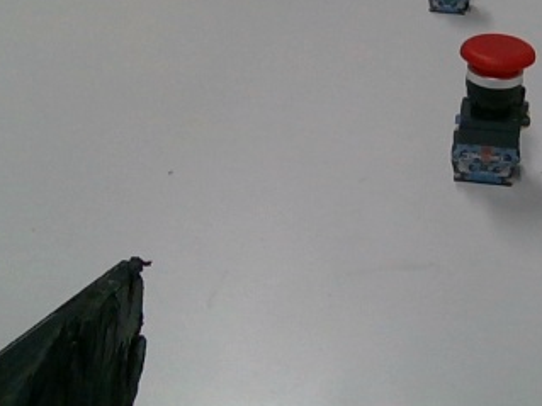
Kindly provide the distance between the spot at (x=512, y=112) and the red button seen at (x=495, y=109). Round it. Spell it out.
one centimetre
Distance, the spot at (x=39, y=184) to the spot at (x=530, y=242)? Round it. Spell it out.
twenty-seven centimetres
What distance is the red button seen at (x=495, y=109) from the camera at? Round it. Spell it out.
thirty-three centimetres
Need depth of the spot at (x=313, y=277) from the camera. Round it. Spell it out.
thirty-one centimetres
